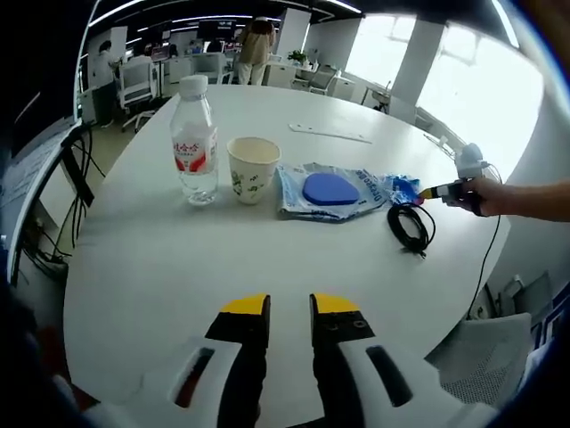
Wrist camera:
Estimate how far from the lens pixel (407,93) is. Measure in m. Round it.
2.1 meters
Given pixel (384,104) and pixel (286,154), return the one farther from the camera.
Pixel (384,104)
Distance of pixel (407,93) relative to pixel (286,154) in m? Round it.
3.1 meters
